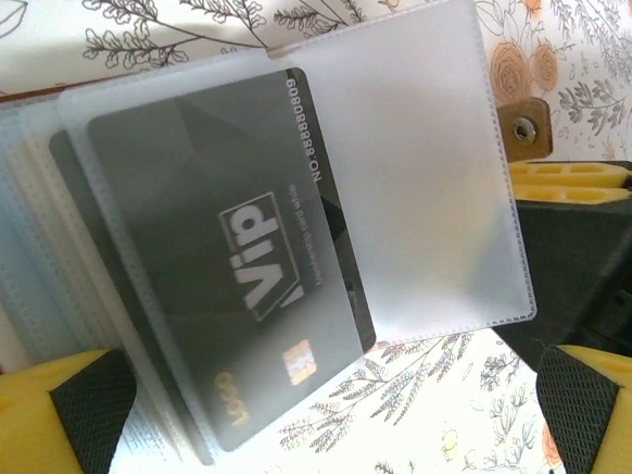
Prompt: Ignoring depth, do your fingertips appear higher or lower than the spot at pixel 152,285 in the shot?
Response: lower

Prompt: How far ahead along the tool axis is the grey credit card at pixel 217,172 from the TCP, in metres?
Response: about 0.021m

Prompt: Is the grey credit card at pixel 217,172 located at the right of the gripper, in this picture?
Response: no

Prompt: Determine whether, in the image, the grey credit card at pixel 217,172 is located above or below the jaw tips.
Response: above

